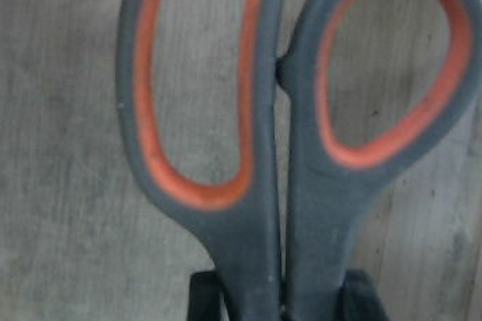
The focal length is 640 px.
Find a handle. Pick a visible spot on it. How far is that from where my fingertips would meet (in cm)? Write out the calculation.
Where the fingertips would meet: pixel (279, 312), depth ≈ 16.0 cm
Handle: pixel (231, 214), depth ≈ 14.1 cm
Ahead = object depth − fingertip depth = 14.1 − 16.0 = -1.9 cm
Right of the fingertips ≈ -1.2 cm
Down from the fingertips ≈ -2.9 cm
Distance = √(ahead² + right² + down²) = √((-1.9)² + (-1.2)² + (-2.9)²) = 3.7 cm
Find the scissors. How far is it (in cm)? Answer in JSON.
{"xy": [282, 310], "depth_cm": 14.8}
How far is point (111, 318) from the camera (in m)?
0.204
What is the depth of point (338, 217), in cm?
14.2
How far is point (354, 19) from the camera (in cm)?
20.5
